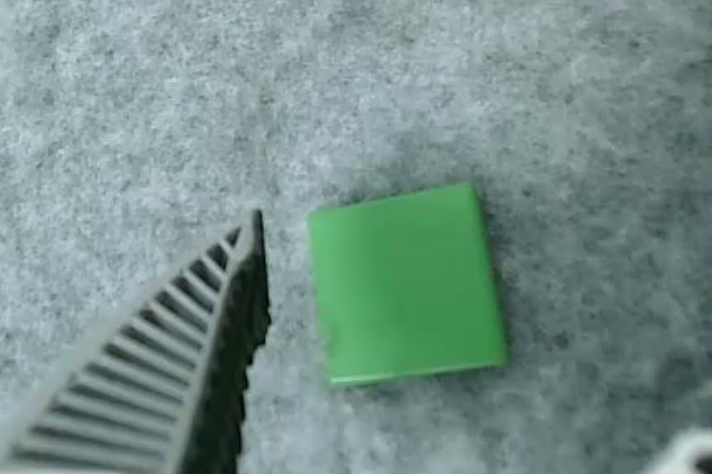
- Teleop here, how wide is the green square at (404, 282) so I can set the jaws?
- Around 4 centimeters.
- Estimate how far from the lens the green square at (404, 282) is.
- Around 15 centimeters.
